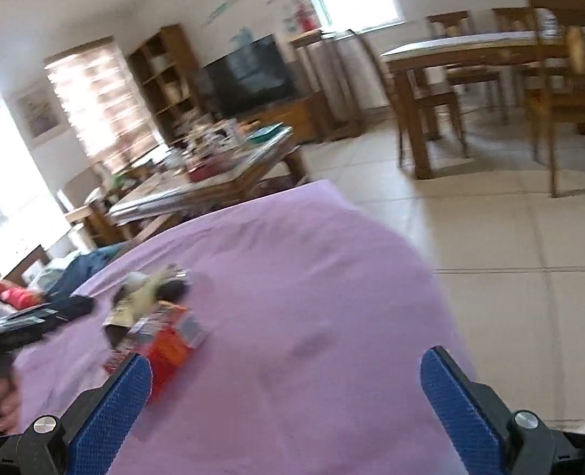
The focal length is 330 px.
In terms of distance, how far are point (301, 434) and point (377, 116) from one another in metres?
3.34

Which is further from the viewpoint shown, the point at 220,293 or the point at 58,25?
the point at 58,25

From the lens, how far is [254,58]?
3106mm

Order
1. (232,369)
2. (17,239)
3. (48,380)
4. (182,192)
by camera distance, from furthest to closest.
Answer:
(17,239)
(182,192)
(48,380)
(232,369)

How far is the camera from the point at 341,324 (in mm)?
229

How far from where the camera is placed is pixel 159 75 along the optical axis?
11.708ft

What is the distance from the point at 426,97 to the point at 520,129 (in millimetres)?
840

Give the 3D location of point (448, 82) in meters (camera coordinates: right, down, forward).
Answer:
(1.163, -1.180, 2.123)

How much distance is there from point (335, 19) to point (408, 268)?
3.37 metres

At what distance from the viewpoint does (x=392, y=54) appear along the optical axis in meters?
1.60

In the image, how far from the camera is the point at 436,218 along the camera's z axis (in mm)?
1480

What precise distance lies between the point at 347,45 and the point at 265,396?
11.098 ft

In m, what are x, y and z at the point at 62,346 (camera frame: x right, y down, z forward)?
(-0.317, 0.144, 0.363)

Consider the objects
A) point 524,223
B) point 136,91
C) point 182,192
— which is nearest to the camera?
point 524,223

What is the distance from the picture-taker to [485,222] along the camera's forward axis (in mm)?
1319

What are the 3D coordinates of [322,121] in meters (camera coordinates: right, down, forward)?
(0.288, -1.108, 3.065)

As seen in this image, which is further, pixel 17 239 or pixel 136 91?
pixel 136 91

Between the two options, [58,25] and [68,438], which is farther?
[58,25]

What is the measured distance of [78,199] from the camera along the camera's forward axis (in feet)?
9.67

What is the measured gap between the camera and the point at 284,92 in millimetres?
3186

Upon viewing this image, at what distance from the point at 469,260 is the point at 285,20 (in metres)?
3.02

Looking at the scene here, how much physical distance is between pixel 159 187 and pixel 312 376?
2269mm

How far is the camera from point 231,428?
186 millimetres
